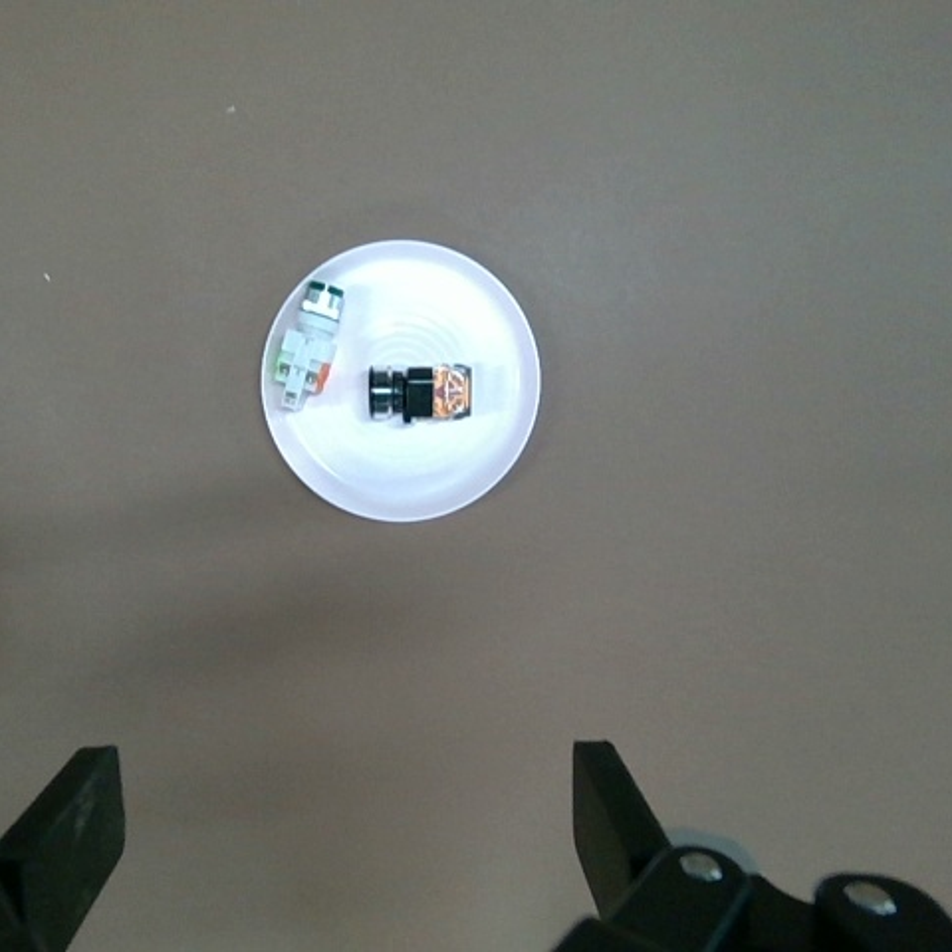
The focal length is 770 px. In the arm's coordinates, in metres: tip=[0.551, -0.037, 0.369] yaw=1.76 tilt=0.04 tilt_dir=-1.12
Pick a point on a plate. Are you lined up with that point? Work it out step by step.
Plate: at (425, 306)
Where the gripper would land: (399, 498)
Error right in the picture ≈ 0.019 m
Error up in the picture ≈ 0.130 m
Picture right, in the arm's axes = (cos(yaw), sin(yaw)) = (cos(1.76), sin(1.76)) = (-0.188, 0.982)
Picture up, in the arm's axes = (-sin(yaw), cos(yaw)) = (-0.982, -0.188)
Move = error right · picture right + error up · picture up = 0.019 · (-0.188, 0.982) + 0.130 · (-0.982, -0.188) = (-0.131, -0.006) m
Target = tip + move = (0.551, -0.037) + (-0.131, -0.006) = (0.420, -0.043) m
Distance to move = √((-0.131)² + (-0.006)²) = 0.131 m
Lined up (within 0.02 m)? 0.131 ≥ 0.02, so no
